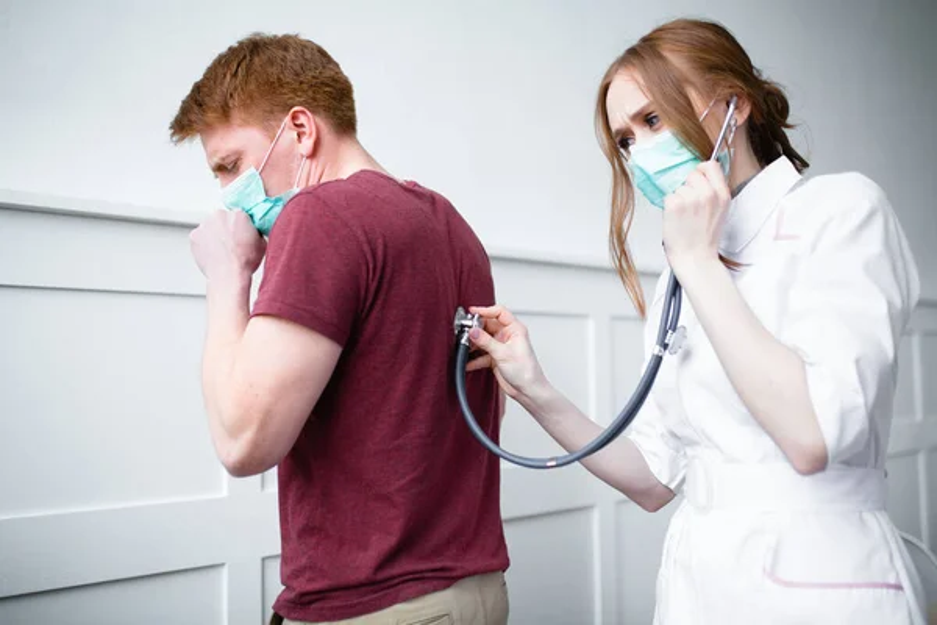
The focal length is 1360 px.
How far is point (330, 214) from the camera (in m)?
1.149
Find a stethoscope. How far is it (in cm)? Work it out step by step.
Location: (637, 396)
Opposite edges: (488, 449), (734, 127)
Span in pixels = sqrt((734 - 488)^2 + (449 - 127)^2) = 405 px
Real span: about 37.0 cm
Depth = focal length * real span / span in pixels = 1360 * 37.0 / 405 = 124.2 cm
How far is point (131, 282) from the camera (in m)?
1.683
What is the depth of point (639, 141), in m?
1.326
